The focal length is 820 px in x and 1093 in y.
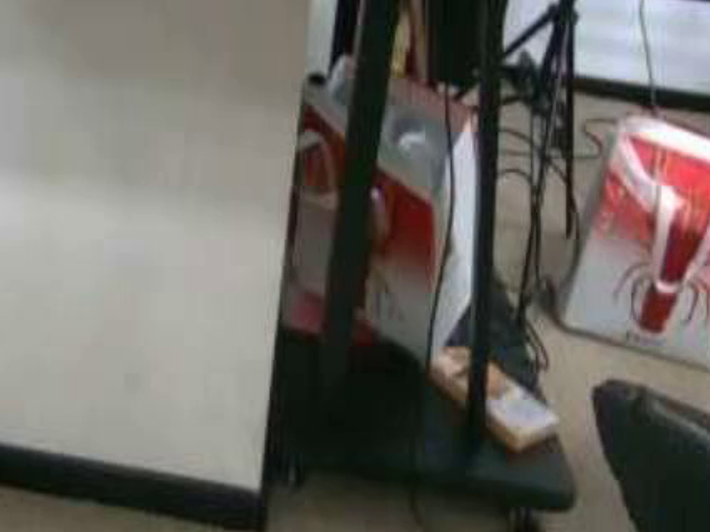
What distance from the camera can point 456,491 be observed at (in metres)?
1.11

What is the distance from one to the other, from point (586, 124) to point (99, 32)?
7.317ft

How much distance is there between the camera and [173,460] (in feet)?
3.29

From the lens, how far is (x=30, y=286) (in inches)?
35.91

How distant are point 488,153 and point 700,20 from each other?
2158 millimetres

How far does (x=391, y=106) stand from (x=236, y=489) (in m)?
0.45

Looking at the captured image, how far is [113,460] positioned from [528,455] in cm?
56.4

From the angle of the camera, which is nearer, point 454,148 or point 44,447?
point 44,447

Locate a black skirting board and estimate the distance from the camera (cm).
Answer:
(86, 484), 99.4 cm

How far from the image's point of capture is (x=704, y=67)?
3003mm

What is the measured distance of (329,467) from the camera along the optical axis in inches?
42.58

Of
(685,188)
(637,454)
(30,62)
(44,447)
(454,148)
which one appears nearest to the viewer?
(637,454)

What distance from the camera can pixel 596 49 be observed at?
2.96m

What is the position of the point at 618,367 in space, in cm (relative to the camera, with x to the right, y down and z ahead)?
(46.6, 14.4, 158.4)

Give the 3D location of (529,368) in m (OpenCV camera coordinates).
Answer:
(0.264, 0.124, 1.325)

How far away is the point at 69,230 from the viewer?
894 mm

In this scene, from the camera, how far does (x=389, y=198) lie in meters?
1.11

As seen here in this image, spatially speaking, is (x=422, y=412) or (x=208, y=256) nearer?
(x=208, y=256)
